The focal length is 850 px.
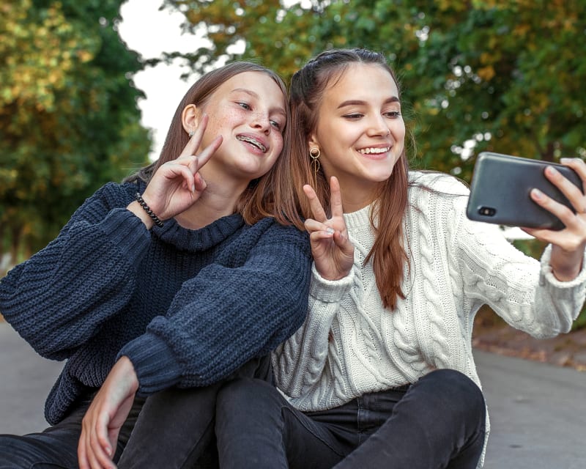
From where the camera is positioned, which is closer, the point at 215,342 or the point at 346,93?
the point at 215,342

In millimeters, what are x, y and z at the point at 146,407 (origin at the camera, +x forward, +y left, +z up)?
(2504, 428, -508)

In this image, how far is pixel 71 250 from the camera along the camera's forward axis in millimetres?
2658

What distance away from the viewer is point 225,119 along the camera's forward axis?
326 centimetres

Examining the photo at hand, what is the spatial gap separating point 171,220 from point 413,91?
6914mm

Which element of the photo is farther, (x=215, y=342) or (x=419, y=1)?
(x=419, y=1)

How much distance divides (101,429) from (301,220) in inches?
44.2

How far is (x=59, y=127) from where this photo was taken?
63.1ft

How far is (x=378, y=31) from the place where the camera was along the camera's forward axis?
927 centimetres

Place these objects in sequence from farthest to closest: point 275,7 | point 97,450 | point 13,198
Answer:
point 13,198 > point 275,7 > point 97,450

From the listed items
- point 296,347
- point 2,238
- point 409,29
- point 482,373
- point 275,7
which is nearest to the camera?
point 296,347

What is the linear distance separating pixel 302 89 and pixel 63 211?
67.8ft

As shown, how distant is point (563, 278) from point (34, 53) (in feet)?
52.4

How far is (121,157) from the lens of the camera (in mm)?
24875

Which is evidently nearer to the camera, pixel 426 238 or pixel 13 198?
pixel 426 238

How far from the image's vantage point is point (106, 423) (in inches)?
92.6

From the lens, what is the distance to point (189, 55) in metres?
14.8

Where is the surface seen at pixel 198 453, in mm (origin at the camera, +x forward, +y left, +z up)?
(2445, 269, -628)

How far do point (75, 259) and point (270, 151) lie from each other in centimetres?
93

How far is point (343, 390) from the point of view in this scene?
296 cm

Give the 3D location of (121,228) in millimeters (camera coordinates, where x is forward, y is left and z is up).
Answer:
(2703, 541, 20)

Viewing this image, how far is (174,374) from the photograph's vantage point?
2.35m

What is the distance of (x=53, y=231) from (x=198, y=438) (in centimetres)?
2327
